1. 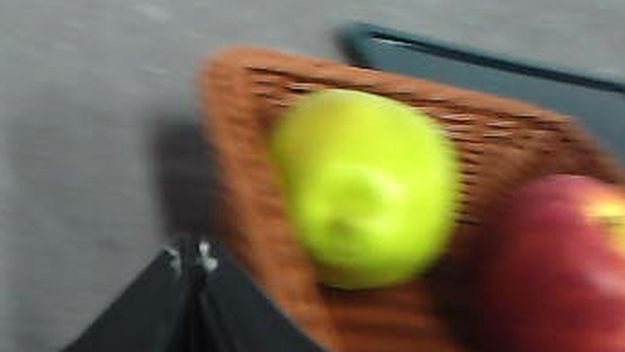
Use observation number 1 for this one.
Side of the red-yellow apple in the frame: right.
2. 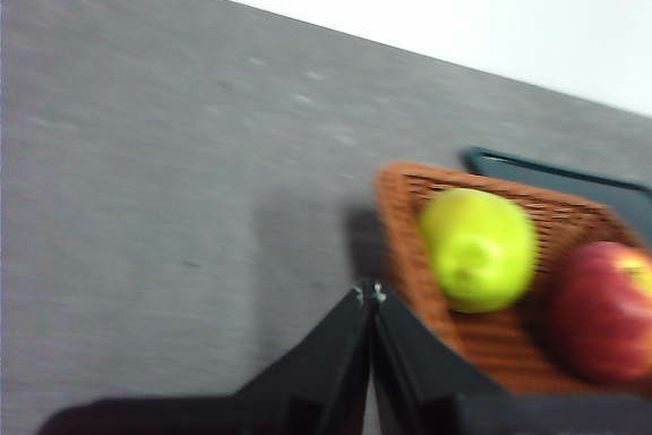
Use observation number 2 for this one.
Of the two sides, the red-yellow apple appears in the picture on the right.
